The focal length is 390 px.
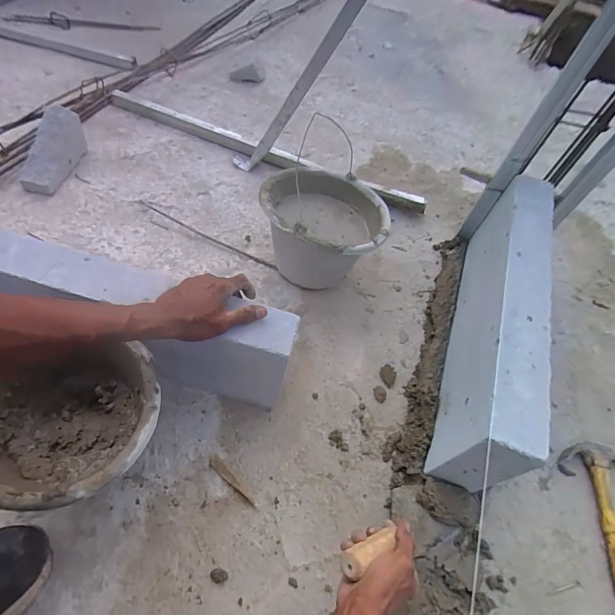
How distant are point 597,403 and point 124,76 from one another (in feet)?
4.964

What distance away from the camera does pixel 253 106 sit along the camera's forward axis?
3.904 feet

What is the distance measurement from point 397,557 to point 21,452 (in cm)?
50.5

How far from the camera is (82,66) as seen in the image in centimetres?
125.1

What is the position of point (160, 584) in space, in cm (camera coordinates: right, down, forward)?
(-20.5, 38.4, 50.3)

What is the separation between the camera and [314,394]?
2.310 ft

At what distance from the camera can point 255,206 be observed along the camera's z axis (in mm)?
980

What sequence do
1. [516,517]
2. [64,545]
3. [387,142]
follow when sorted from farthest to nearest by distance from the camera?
[387,142], [516,517], [64,545]

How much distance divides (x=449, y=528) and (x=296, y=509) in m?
0.235

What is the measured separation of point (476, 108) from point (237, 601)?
1506mm

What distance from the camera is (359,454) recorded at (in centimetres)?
65.9

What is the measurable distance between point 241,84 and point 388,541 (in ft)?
4.357

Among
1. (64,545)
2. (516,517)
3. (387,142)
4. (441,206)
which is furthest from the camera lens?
(387,142)

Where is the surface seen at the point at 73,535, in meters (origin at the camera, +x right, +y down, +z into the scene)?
(-0.336, 0.328, 0.513)

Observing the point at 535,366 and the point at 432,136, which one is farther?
the point at 432,136

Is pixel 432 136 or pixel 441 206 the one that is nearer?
pixel 441 206

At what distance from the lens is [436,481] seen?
61.5cm

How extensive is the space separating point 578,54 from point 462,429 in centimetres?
60.9

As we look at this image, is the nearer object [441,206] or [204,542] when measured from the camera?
[204,542]

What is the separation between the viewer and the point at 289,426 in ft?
2.181

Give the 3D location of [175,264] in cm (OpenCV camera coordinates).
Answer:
(-29.5, -9.3, 83.8)

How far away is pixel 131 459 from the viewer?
1.480 feet

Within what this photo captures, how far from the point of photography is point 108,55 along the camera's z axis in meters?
1.184
